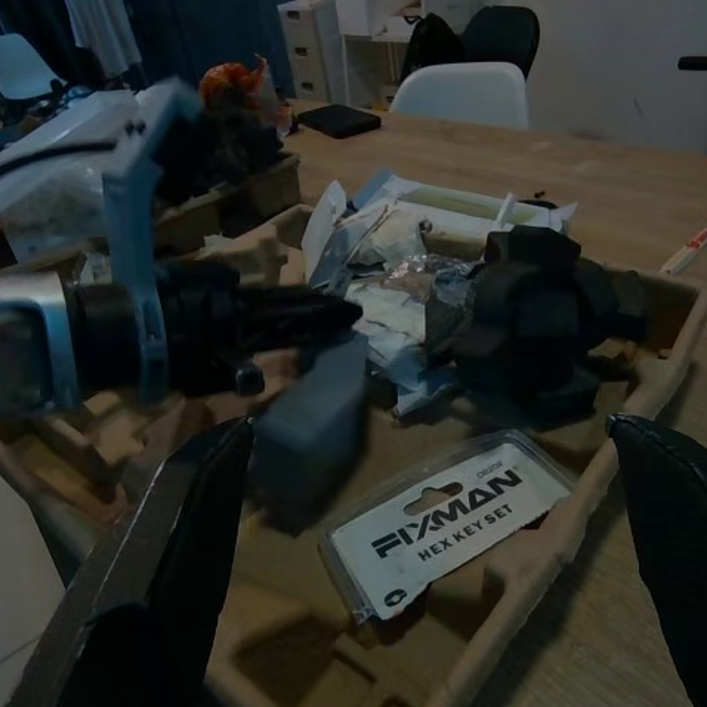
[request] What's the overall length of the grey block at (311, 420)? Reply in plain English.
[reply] The longest visible dimension of the grey block at (311, 420) is 4.0 inches.
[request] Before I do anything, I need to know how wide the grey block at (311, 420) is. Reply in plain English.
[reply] The grey block at (311, 420) measures 2.0 inches across.
